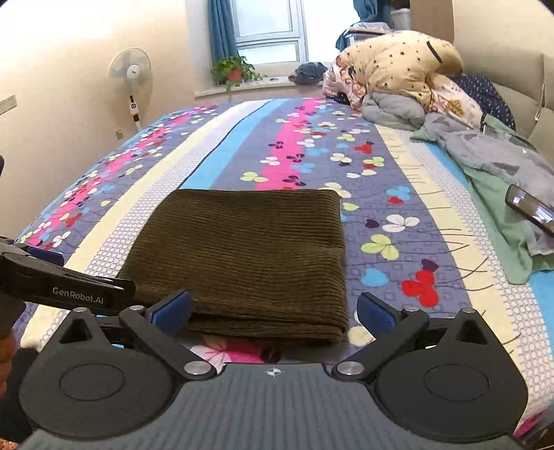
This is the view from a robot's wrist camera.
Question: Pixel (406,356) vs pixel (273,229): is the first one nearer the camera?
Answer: yes

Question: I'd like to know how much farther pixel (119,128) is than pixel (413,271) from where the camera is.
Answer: 165.8 cm

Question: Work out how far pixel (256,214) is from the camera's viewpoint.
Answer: 43.6 cm

